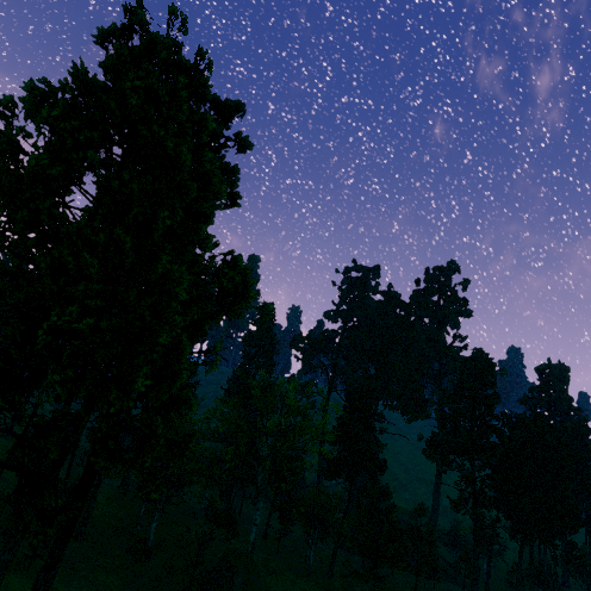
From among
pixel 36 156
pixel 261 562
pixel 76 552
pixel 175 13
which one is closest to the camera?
pixel 36 156

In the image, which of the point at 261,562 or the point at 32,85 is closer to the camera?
the point at 32,85

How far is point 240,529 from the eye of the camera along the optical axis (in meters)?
60.6

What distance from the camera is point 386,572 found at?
60817 mm

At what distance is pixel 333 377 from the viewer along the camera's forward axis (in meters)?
77.6

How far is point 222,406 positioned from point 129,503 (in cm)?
2722

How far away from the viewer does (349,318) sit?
79.1 m

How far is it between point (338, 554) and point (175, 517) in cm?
2721

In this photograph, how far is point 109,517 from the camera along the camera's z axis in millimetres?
49874

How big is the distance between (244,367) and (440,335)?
40.3 meters

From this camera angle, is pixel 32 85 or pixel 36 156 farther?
pixel 32 85

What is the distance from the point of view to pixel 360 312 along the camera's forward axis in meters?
77.5

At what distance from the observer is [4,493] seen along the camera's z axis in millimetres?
43348

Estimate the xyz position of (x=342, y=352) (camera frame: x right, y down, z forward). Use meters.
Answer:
(9.35, 11.54, 80.46)

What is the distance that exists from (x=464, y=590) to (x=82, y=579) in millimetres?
59399

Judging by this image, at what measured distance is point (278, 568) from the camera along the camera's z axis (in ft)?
156

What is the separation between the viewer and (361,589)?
170 ft

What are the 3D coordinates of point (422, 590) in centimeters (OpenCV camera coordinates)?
(1756, 4149, 5728)

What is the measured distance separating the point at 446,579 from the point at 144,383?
78349 mm

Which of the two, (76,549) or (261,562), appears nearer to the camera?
(76,549)

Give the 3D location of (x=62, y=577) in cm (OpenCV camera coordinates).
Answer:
(-2126, 2555, 3391)

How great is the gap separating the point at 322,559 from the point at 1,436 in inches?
2220

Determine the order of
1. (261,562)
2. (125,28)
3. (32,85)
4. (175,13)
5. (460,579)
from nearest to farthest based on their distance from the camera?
(32,85), (175,13), (125,28), (261,562), (460,579)
